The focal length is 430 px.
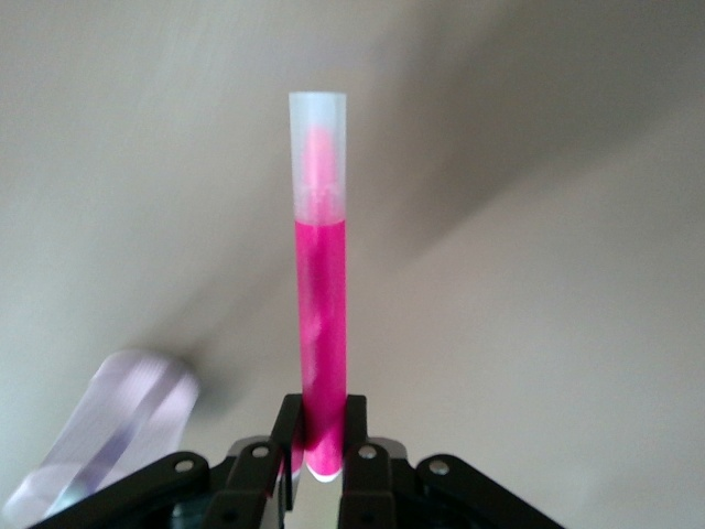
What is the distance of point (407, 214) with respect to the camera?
0.841 ft

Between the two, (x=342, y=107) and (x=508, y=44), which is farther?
(x=508, y=44)

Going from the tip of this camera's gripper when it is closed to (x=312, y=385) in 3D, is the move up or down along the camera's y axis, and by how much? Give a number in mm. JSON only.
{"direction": "up", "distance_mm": 21}

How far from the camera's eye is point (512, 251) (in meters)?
0.27

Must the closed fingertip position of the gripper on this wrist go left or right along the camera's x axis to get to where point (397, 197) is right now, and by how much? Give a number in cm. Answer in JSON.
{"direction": "right", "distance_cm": 3.5}

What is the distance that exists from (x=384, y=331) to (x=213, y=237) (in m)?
0.14

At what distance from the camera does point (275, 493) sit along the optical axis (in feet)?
0.36

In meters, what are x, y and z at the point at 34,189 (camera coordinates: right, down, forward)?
(-0.193, -0.047, 0.255)

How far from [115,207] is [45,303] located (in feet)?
0.38

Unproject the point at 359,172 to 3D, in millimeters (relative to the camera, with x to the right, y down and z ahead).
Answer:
(2, -53, 241)

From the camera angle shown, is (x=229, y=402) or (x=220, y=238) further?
(x=229, y=402)

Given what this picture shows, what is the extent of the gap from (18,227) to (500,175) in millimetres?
302

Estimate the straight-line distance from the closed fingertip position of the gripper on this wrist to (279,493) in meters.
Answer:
0.05

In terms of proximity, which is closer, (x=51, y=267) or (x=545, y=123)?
(x=545, y=123)

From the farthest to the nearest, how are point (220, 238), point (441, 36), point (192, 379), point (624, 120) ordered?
point (192, 379) > point (220, 238) > point (624, 120) > point (441, 36)

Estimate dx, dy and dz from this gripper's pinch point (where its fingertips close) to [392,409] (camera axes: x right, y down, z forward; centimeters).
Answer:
(4.4, 6.6, 20.9)

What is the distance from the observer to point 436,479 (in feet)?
0.34

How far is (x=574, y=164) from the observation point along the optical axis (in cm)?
23.4

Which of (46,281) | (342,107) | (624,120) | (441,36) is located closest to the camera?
(342,107)

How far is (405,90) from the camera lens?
214 millimetres

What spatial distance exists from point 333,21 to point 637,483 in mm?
512

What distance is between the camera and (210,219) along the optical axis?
263 millimetres

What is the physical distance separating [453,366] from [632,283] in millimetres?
138

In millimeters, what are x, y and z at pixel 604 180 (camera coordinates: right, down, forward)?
(141, -49, 239)

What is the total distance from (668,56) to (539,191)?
8.3cm

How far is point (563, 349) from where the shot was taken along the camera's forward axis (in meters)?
0.32

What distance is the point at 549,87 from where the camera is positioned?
21.0cm
